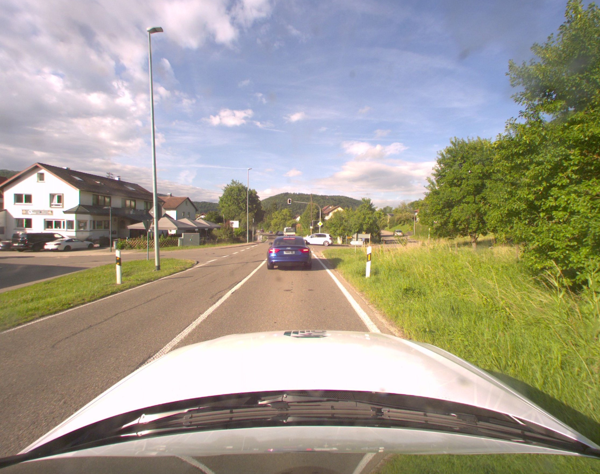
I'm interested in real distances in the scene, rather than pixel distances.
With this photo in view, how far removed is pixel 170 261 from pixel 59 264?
30.8 feet

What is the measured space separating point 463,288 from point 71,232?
39477 mm

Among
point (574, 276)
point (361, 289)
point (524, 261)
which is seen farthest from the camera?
point (361, 289)

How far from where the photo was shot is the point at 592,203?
3.96 metres

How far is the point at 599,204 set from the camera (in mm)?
3929

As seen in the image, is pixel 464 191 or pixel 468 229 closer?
pixel 464 191

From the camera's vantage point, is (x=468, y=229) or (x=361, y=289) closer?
(x=361, y=289)

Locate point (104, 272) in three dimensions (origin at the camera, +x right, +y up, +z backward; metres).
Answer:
(-9.92, -1.79, -13.32)

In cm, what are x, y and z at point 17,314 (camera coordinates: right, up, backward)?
(-551, -150, -516)

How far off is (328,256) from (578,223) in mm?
12445

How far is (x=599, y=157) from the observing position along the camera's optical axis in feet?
17.5

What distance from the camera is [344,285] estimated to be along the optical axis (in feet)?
24.6

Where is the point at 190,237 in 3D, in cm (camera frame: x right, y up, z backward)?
(-1293, -8, -3093)

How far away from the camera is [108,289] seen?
735 centimetres

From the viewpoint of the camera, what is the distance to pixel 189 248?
27.9 metres

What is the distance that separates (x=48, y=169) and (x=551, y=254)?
4571 centimetres

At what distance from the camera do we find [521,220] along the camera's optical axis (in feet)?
18.6

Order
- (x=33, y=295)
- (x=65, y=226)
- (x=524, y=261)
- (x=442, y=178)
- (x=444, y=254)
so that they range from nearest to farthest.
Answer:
(x=524, y=261)
(x=33, y=295)
(x=444, y=254)
(x=442, y=178)
(x=65, y=226)

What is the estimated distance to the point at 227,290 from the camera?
6946 mm

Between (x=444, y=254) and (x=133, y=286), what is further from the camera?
(x=444, y=254)

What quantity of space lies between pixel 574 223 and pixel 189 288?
828cm

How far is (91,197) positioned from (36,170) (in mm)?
6724

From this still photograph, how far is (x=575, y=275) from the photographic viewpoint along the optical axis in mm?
4296
